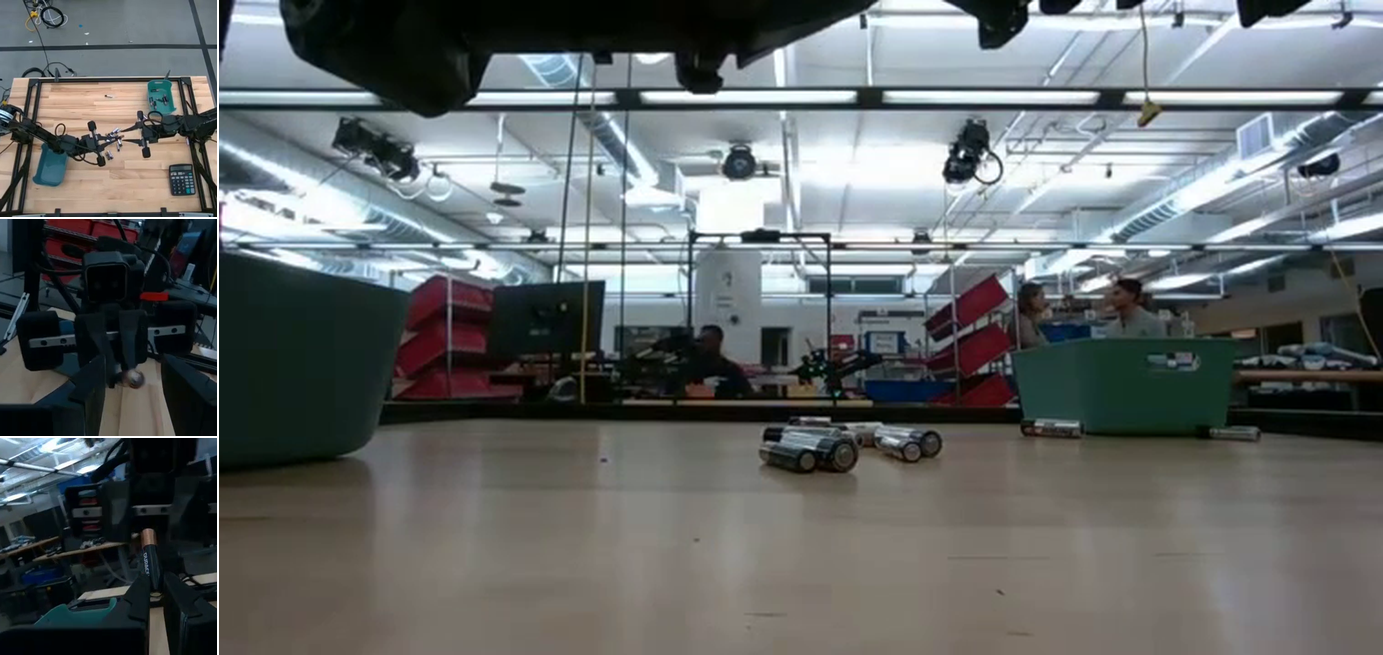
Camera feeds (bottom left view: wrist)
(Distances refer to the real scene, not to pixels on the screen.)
Euclidean distance point x=23, y=477 to point x=86, y=501: 528 centimeters
the single battery at x=148, y=555 range from camera: 11 centimeters
point x=16, y=567 z-depth: 333 centimeters
depth reading for point x=100, y=613: 53 centimeters
closer: point x=104, y=596 or point x=97, y=612: Point x=97, y=612
